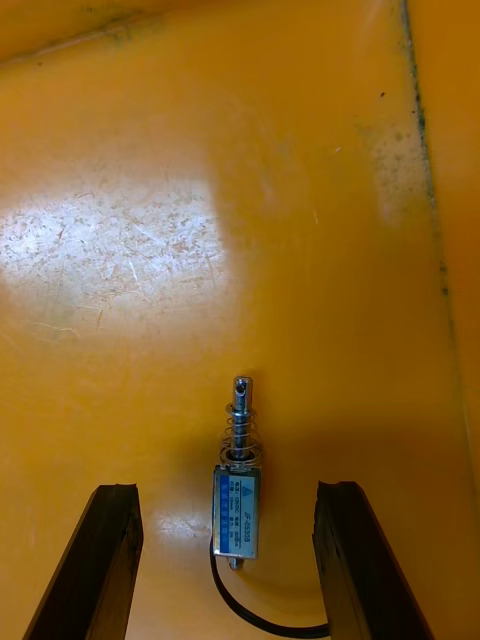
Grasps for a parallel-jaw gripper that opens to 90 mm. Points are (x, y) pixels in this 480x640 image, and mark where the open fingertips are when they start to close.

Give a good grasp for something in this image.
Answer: [[186, 451], [297, 459]]

